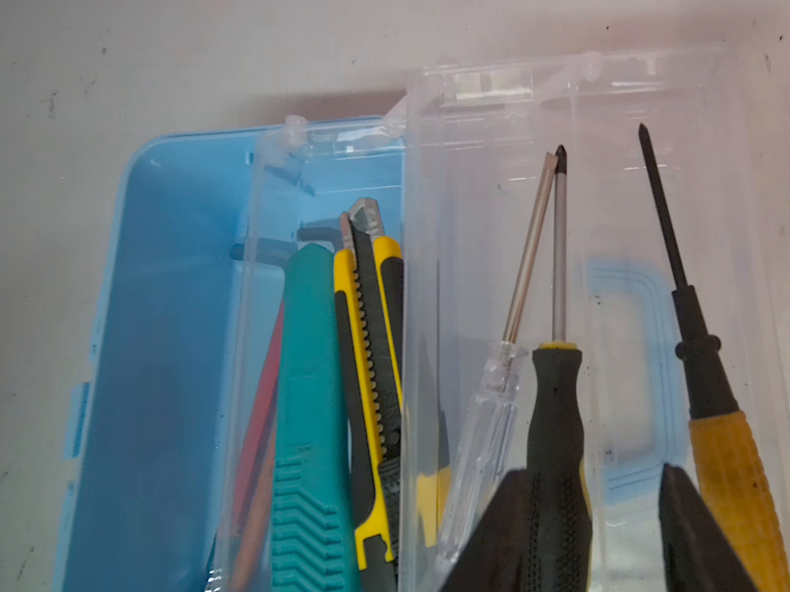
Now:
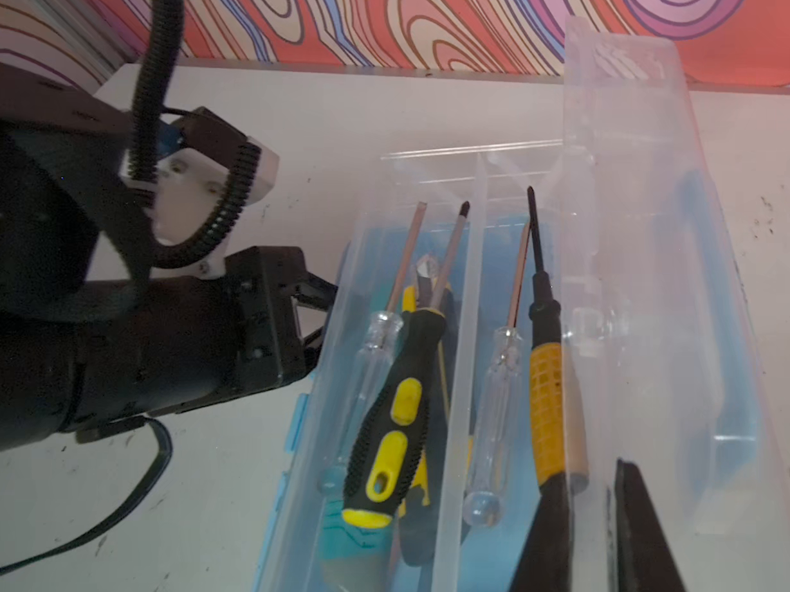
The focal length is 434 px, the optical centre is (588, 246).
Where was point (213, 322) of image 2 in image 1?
moved
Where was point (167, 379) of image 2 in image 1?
moved
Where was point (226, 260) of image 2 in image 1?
moved
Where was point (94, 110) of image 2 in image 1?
moved
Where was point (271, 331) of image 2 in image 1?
moved
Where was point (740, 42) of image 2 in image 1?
out of view
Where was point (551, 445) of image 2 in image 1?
moved
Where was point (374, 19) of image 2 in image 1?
out of view
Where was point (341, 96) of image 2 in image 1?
out of view
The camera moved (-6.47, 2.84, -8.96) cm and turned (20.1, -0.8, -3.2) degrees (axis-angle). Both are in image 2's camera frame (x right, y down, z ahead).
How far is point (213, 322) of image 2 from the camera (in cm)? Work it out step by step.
Same point in image 1: it moved, so can't triangulate
Depth by eye ≈ 20.6 cm
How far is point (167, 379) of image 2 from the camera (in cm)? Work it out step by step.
Same point in image 1: it moved, so can't triangulate
Depth by eye ≈ 18.7 cm
